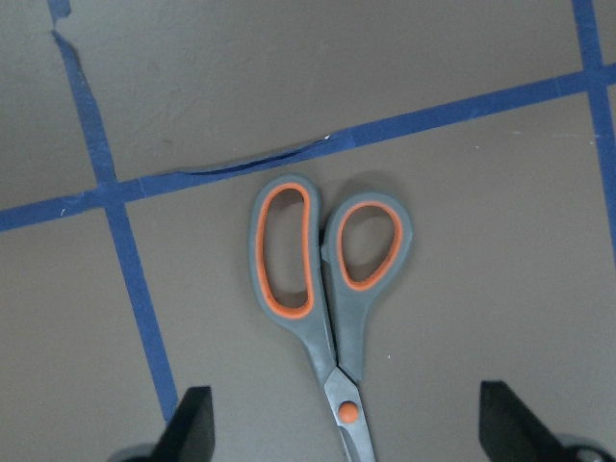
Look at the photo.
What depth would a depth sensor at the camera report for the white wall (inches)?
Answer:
I don't see the white wall anywhere in the frame.
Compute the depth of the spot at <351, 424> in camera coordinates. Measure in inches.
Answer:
Its depth is about 8.9 inches.
